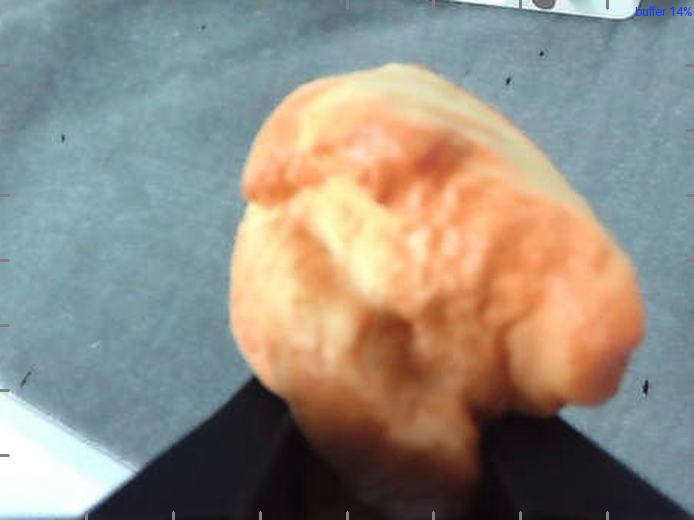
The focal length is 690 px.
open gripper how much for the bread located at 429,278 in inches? approximately 1.8 in
